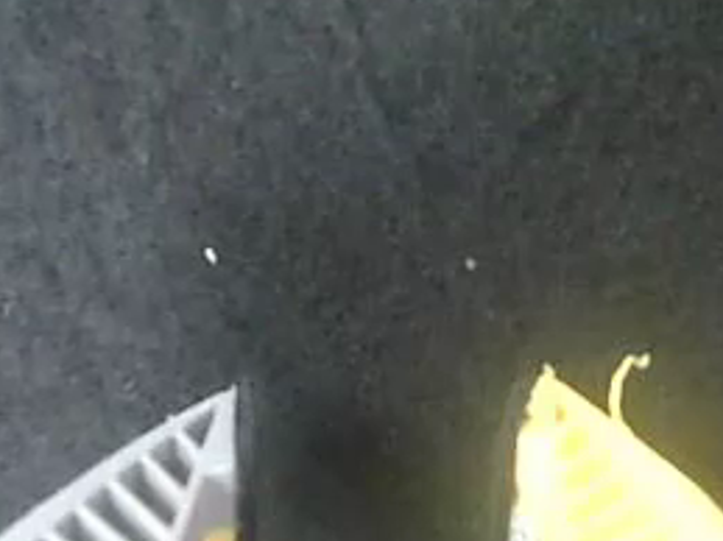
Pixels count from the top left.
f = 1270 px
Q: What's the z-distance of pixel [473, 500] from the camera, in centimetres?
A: 13.0 cm.
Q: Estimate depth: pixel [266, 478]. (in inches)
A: 5.1 in.
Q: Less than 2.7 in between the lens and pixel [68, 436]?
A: No.
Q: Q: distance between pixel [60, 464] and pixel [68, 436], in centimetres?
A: 0.3 cm.
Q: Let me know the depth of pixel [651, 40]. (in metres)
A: 0.128 m.
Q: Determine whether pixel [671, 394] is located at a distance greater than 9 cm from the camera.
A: Yes.
